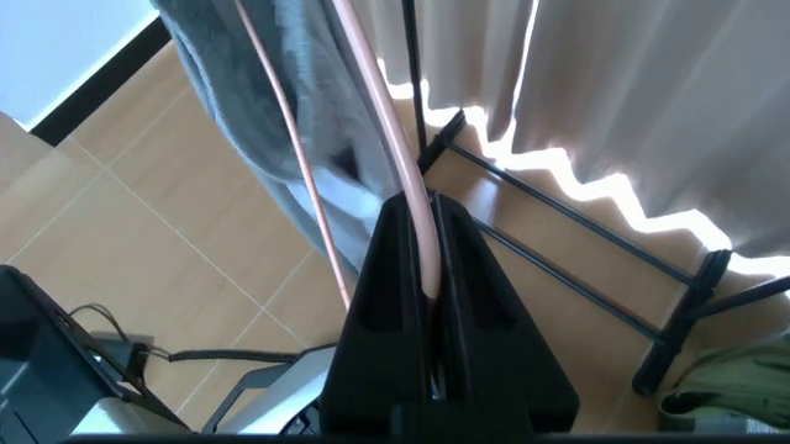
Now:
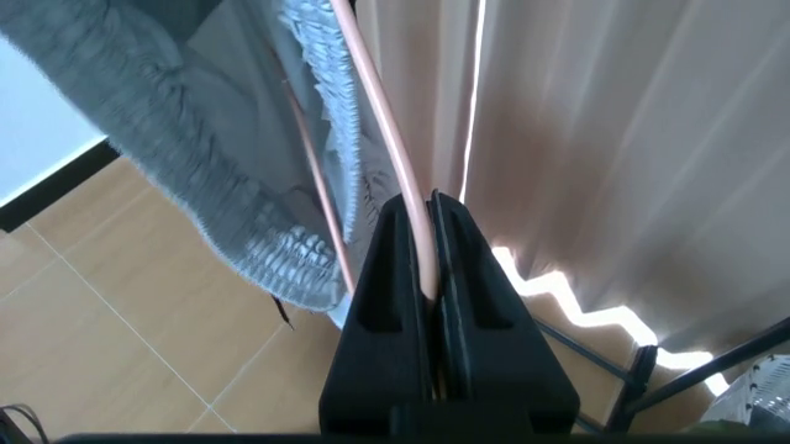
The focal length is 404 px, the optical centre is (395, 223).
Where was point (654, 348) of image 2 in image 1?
[728, 253]
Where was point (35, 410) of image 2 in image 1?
[107, 308]
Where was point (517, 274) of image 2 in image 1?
[574, 177]
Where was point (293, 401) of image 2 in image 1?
[341, 303]
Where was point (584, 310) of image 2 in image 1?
[648, 214]
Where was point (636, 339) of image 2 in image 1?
[706, 244]
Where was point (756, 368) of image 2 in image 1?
out of view
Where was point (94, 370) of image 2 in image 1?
[153, 275]
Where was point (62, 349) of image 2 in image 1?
[122, 256]
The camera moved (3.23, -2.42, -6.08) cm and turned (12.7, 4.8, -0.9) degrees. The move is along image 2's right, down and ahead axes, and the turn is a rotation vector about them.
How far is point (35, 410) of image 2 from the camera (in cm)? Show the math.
Match in image 1: (107, 308)
Lens distortion: too large to triangulate
Depth by eye ≈ 110.6 cm
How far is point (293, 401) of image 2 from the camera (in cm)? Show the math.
Match in image 1: (341, 303)
Lens distortion: small
Without the rotation = (341, 303) rotated by (-12.7, -4.8, 0.9) degrees = (299, 403)
Shift in x = 299 − 293 = 6 px, too small to triangulate
Depth by eye ≈ 105.7 cm
